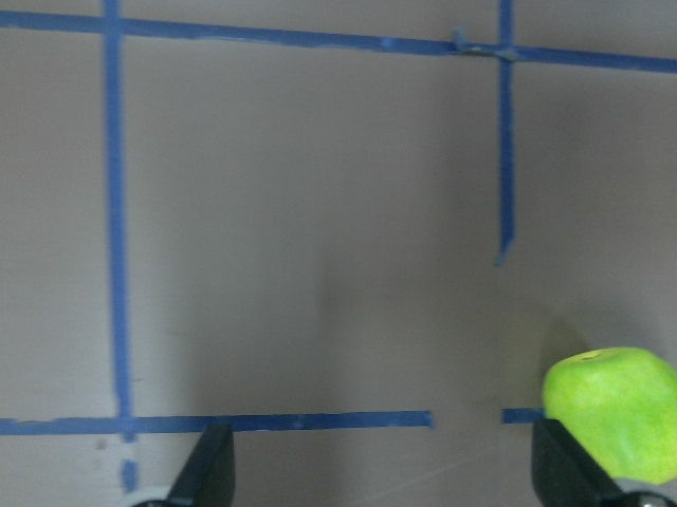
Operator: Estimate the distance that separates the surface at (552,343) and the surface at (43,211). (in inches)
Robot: 13.0
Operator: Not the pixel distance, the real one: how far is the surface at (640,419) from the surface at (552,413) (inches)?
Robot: 1.9
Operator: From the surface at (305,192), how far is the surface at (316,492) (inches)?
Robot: 7.5
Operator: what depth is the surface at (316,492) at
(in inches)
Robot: 12.2
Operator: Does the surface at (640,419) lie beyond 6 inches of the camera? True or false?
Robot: true
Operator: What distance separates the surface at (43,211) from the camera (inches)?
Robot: 11.5
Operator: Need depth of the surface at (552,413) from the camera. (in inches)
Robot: 12.0
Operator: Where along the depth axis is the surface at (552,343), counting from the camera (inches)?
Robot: 12.8
